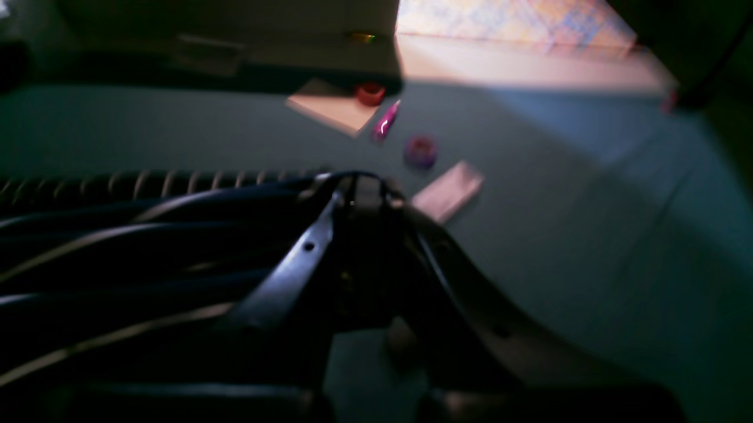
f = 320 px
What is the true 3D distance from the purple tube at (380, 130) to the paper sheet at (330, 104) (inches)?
Roughly 4 inches in a straight line.
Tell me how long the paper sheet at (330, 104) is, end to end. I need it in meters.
I make the paper sheet at (330, 104) about 0.13 meters.
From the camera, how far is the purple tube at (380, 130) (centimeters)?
50 centimeters, roughly.
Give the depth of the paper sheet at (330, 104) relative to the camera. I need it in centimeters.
52 centimeters, roughly.
